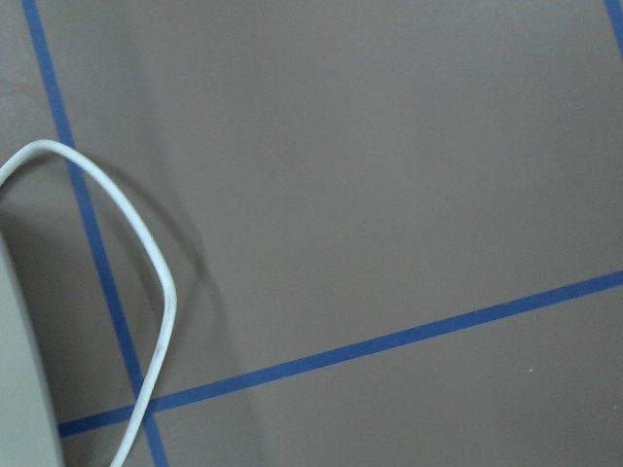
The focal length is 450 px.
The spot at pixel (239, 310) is 0 millimeters above the work surface.
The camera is 324 millimeters above the work surface.
